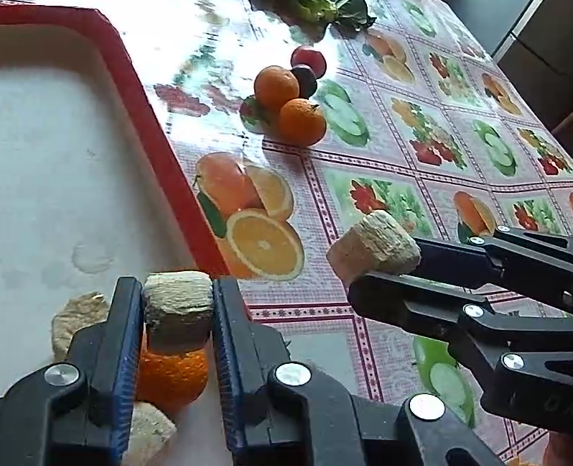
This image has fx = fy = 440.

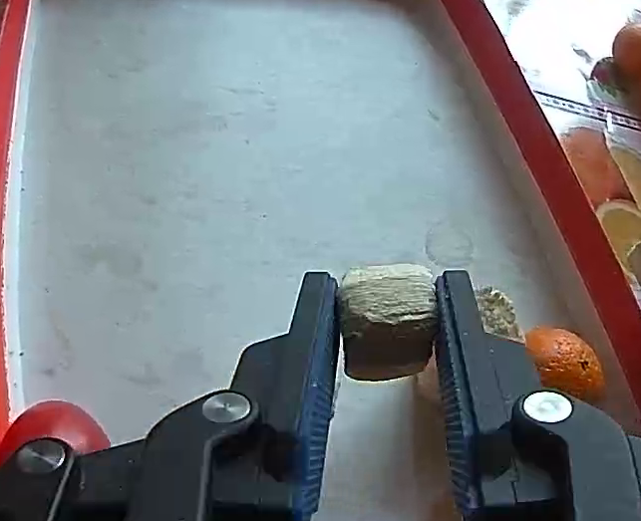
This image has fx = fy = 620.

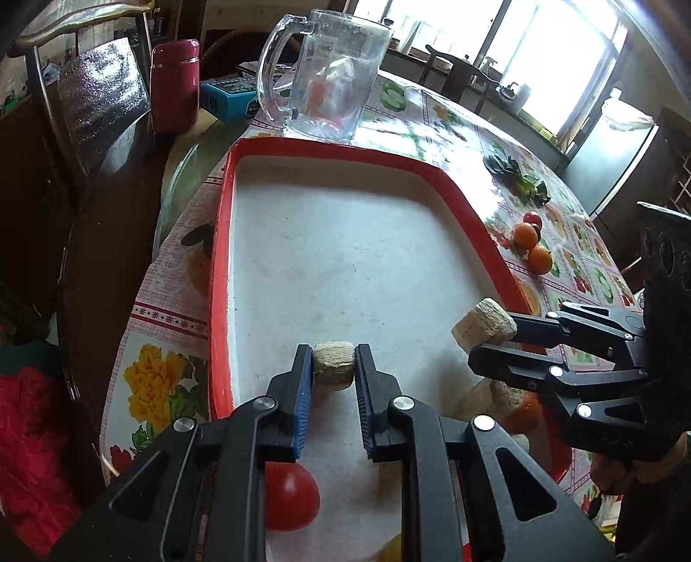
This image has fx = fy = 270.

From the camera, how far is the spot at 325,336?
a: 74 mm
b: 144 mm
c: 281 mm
b
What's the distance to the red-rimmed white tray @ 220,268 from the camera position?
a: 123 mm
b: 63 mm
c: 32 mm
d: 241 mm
a
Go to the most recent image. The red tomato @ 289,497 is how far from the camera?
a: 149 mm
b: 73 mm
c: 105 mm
b
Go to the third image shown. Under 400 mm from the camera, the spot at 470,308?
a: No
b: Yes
b
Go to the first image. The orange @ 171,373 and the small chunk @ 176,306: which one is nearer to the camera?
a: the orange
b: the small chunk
b
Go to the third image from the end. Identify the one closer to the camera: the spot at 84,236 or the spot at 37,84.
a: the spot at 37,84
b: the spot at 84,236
b
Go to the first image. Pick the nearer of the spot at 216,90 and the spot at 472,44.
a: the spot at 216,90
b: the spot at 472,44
a
